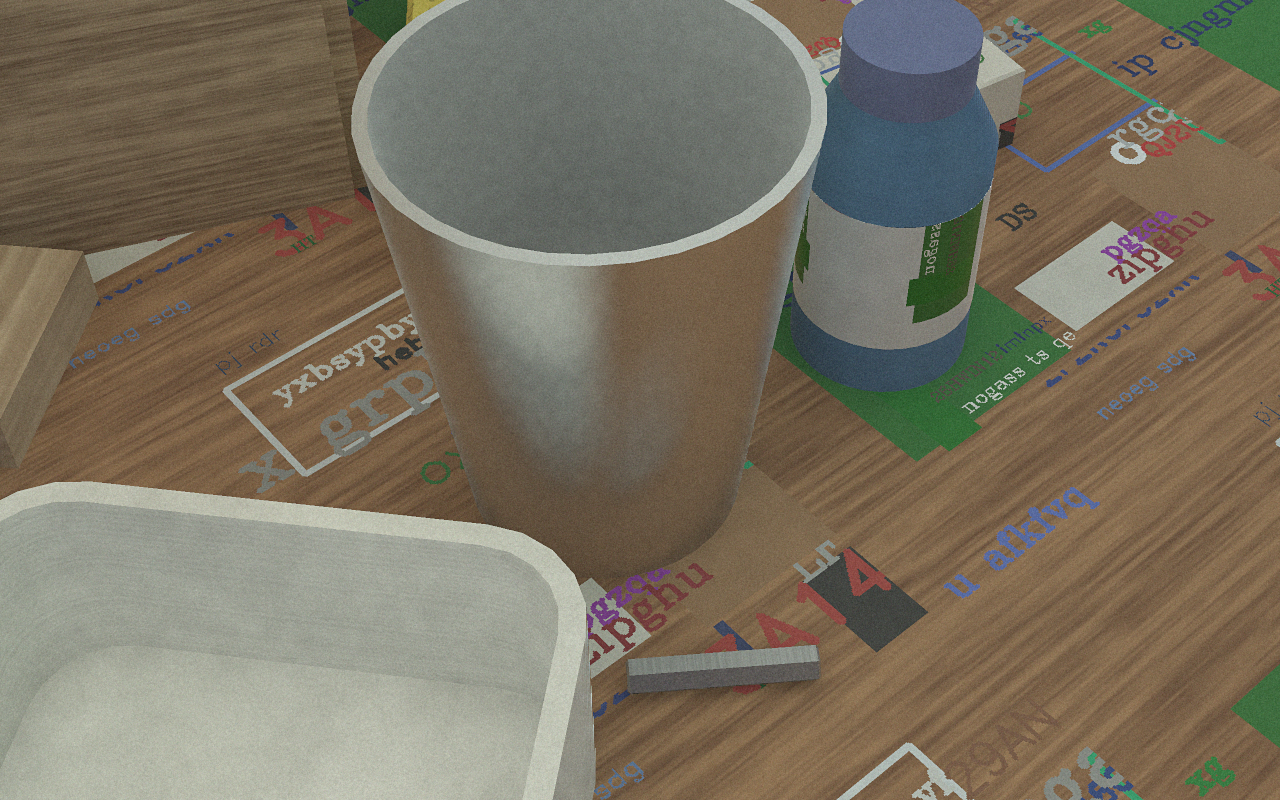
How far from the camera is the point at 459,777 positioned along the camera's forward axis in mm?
358

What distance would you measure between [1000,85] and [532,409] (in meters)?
0.19

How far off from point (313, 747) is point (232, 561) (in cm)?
4.3

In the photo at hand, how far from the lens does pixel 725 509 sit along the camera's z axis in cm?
40.0

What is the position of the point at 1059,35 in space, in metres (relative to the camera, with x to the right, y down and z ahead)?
(0.125, -0.109, 0.527)

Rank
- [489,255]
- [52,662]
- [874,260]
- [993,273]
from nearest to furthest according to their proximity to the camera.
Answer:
[489,255], [52,662], [874,260], [993,273]

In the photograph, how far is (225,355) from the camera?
443 mm

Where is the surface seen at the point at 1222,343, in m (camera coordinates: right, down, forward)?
(0.145, -0.014, 0.440)

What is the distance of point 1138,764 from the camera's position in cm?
36.1

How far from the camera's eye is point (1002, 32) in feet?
1.73

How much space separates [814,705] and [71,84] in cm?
23.2

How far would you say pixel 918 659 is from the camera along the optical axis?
379 millimetres

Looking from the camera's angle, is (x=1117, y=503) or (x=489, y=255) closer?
(x=489, y=255)

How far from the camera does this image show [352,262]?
465 millimetres

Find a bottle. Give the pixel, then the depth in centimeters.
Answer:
[896, 199], 38.6 centimeters

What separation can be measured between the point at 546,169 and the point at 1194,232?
18.4 cm

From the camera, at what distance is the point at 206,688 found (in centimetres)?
37.3

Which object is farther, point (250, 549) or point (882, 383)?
point (882, 383)
